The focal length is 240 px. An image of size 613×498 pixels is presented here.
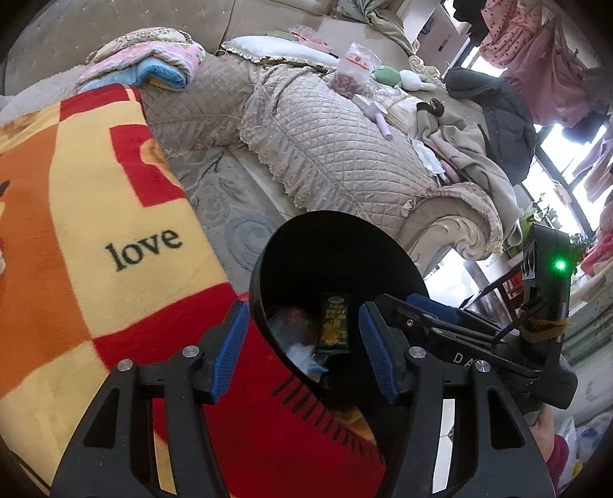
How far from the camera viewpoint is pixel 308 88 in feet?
2.580

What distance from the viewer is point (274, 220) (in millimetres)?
890

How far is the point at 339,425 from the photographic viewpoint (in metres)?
0.129

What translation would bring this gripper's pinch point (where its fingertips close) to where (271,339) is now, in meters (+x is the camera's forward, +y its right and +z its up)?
(0.028, -0.023, -0.028)

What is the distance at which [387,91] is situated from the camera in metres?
0.870

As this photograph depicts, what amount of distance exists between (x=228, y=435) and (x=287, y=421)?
0.037 m

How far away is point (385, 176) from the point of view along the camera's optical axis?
619 millimetres

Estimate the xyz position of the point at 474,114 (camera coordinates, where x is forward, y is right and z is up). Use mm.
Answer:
(809, 862, 686)

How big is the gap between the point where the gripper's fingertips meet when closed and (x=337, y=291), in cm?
21.1

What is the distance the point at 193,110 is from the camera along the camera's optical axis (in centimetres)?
75.9

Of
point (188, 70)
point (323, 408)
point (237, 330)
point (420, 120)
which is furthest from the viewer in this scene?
point (420, 120)

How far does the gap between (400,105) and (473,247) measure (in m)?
0.722

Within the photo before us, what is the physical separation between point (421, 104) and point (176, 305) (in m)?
1.116

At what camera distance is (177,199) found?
177mm

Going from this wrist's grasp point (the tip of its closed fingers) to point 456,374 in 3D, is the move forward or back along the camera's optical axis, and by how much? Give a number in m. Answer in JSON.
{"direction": "back", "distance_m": 0.069}

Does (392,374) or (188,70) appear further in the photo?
(188,70)

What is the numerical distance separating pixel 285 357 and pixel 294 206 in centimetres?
80.7

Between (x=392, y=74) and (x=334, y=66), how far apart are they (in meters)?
0.390

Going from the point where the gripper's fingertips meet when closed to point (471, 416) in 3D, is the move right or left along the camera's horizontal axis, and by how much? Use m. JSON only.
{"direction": "right", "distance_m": 0.052}

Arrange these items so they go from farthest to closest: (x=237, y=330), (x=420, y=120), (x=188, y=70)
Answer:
(x=420, y=120) → (x=188, y=70) → (x=237, y=330)

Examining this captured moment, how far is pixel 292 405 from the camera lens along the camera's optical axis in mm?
124

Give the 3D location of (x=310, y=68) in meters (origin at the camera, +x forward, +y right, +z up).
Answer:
(0.975, 0.035, 0.957)

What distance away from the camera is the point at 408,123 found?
0.820m

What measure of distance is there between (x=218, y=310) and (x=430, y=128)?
1057 mm

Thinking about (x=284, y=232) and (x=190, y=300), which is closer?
(x=190, y=300)

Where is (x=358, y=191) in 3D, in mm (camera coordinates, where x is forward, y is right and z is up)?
(657, 159, 170)

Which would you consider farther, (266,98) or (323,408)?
(266,98)
